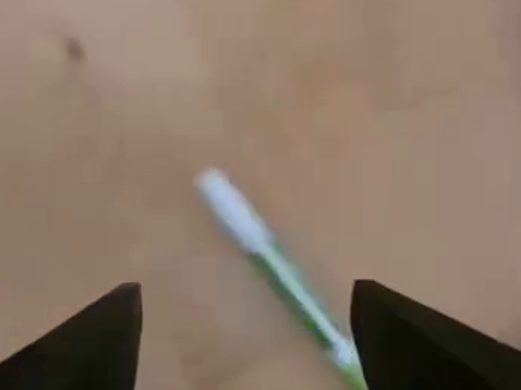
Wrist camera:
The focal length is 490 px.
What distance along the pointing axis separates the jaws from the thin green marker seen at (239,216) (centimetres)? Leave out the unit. 5.4
